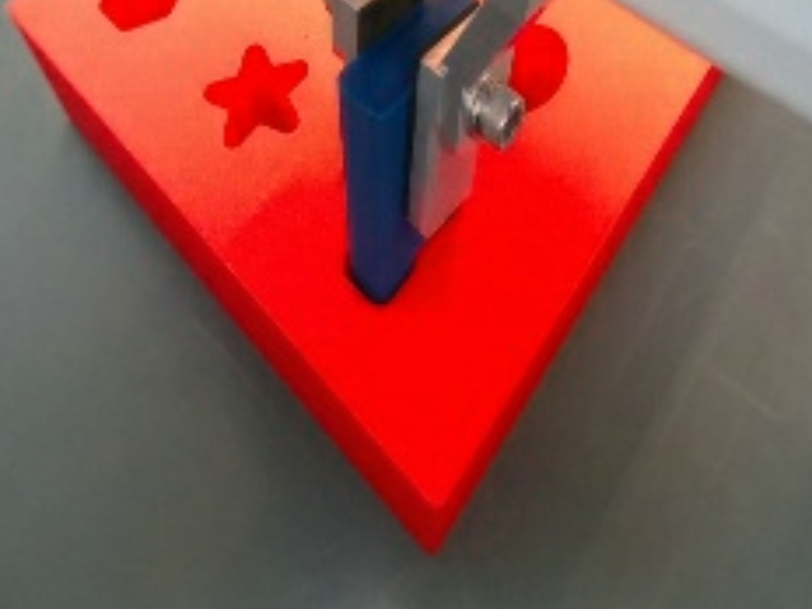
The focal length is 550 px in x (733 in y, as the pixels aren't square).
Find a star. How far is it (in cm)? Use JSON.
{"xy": [257, 96], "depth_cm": 19.7}
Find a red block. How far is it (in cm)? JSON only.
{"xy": [236, 166], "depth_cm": 18.4}
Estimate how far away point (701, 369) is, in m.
0.199
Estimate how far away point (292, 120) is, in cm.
19.3
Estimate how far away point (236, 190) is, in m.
0.180
